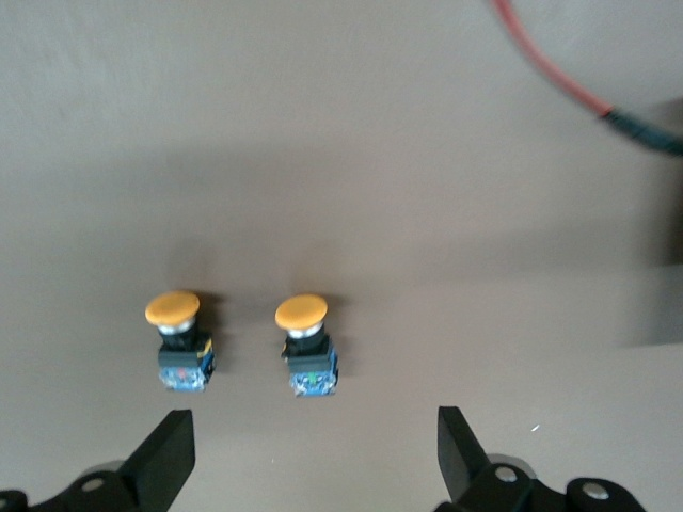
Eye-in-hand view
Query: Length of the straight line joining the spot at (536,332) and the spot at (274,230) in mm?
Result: About 221 mm apart.
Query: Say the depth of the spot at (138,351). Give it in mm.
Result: I'd estimate 356 mm.
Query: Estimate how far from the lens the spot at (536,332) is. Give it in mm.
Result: Maybe 330 mm.
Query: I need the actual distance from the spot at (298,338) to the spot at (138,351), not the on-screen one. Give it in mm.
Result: Best guess: 154 mm.
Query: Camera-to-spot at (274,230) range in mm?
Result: It's about 306 mm away.
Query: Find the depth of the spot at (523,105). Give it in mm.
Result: Around 263 mm.
